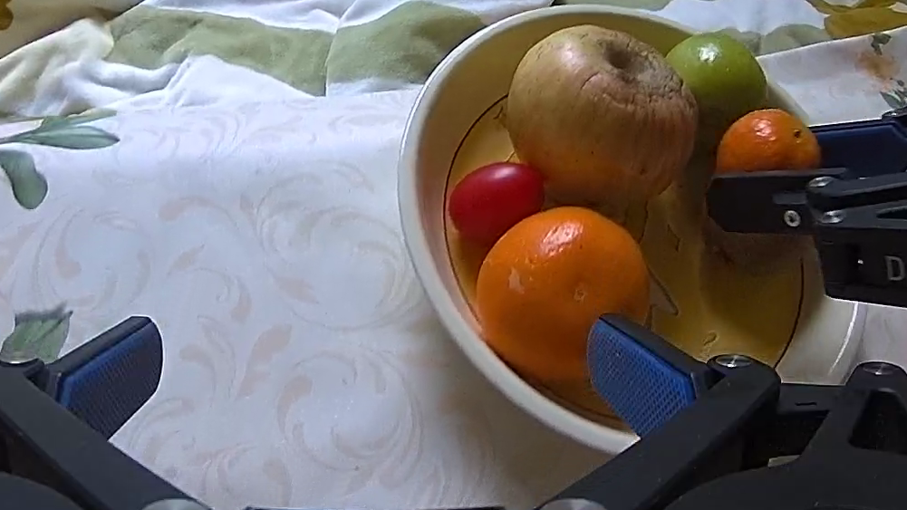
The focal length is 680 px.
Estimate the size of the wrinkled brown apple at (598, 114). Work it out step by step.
Actual span ≈ 6.8 cm
Endpoints: (536, 43), (663, 189)
Span in pixels = √((663 - 536)² + (189 - 43)²) = 194 px
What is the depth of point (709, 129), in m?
0.250
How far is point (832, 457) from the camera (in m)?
0.063
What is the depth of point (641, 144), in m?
0.213
